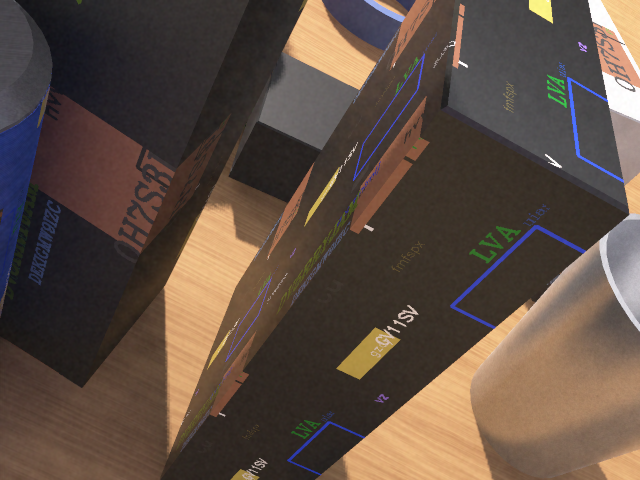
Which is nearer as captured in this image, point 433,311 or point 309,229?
point 433,311

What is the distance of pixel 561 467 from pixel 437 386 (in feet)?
0.196

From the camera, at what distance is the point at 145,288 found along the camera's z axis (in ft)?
0.744

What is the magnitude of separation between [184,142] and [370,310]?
55mm

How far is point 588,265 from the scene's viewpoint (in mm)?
248

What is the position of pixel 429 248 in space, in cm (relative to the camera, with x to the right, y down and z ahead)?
(2.1, 0.2, 13.0)

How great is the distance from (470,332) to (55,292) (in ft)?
0.411

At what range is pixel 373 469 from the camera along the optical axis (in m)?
0.264

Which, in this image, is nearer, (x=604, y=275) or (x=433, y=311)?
(x=433, y=311)

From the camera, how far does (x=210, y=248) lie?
29.5cm

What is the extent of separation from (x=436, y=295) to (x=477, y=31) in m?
0.053

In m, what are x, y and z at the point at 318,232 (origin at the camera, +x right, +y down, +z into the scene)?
(0.000, -0.002, 0.162)

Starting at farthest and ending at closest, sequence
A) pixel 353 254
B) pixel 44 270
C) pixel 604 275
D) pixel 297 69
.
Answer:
pixel 297 69 > pixel 604 275 > pixel 44 270 > pixel 353 254

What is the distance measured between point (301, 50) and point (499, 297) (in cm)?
31.9

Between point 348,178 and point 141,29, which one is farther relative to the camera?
point 348,178

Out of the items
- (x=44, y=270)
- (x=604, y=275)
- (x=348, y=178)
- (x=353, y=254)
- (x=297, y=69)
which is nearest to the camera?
(x=353, y=254)

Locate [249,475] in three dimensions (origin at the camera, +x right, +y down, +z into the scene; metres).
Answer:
(-0.021, 0.072, 0.208)

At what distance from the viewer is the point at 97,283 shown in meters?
0.193

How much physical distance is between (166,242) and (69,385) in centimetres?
6.6

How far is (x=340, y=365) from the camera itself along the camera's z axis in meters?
0.161

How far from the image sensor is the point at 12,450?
21.1 centimetres

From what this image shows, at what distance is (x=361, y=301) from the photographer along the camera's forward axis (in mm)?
145

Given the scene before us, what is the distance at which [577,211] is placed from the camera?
0.118 metres
